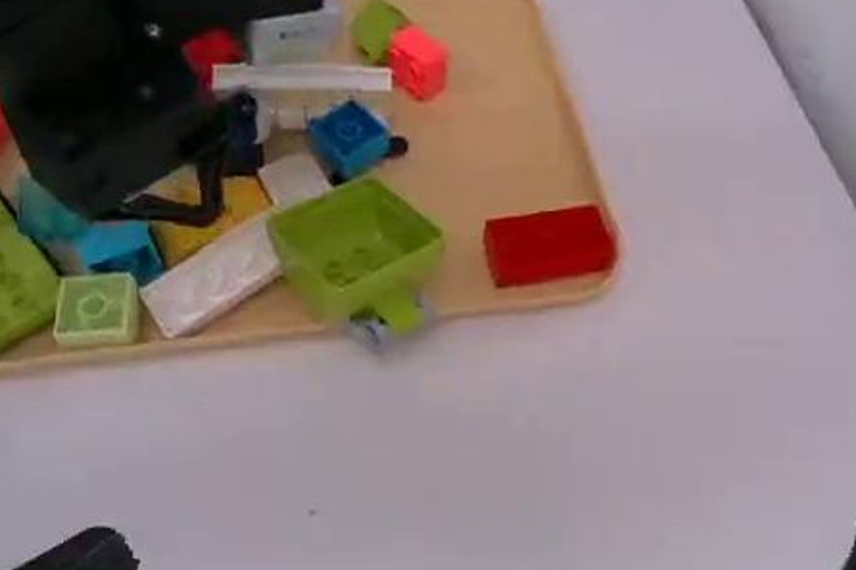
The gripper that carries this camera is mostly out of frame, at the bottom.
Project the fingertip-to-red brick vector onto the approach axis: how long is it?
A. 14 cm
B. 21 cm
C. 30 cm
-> C
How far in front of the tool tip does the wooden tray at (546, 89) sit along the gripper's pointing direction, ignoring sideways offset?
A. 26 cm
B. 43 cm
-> B
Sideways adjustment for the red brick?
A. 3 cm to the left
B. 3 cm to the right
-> B
